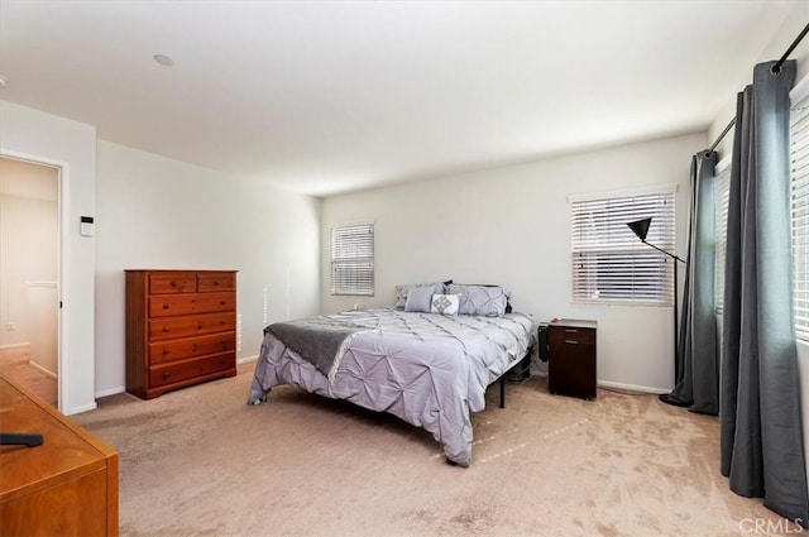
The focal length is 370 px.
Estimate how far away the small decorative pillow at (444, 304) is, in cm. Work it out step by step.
Edges: (430, 304), (459, 304)
Actual span ~ 32.9 cm
Span in pixels = 459 - 430 = 29 px
Distance = focal length * actual span / span in pixels = 370 * 32.9 / 29 = 419.8 cm
